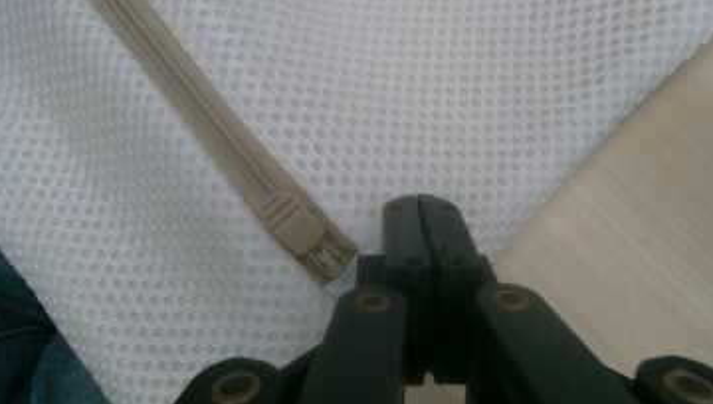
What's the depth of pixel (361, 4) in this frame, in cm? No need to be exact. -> 13 centimeters
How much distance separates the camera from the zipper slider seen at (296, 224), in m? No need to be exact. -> 0.10 meters
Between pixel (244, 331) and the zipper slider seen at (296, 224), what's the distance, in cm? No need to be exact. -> 3 centimeters
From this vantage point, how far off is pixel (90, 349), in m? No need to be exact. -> 0.10 meters
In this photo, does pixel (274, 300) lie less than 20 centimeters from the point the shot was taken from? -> Yep
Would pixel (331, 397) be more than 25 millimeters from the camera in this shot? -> Yep
